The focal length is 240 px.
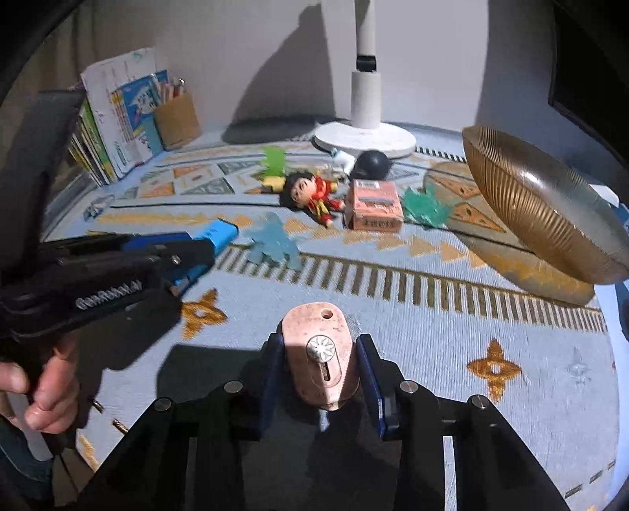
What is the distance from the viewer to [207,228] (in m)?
0.186

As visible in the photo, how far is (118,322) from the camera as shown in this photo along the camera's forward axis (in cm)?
14.8

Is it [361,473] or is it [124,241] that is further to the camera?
[124,241]

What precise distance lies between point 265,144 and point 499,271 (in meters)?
0.368

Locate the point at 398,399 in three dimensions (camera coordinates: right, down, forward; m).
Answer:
(0.028, 0.041, 0.073)

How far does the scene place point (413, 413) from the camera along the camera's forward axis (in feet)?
0.206

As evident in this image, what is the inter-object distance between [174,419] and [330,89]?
495 millimetres

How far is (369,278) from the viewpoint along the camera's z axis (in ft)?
0.535

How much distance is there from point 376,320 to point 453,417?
83mm

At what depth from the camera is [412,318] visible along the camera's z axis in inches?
5.58

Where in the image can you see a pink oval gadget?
(315, 326)

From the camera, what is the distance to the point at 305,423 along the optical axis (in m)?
0.107

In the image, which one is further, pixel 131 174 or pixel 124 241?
pixel 131 174

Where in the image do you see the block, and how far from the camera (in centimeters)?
(222, 232), 18.5 centimeters

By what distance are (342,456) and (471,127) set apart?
34.3 centimetres

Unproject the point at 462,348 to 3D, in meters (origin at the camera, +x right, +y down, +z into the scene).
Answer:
(0.089, 0.043, 0.125)

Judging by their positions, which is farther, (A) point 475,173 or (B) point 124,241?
(A) point 475,173

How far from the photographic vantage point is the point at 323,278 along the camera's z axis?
0.544 ft

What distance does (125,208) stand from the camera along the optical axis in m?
0.270
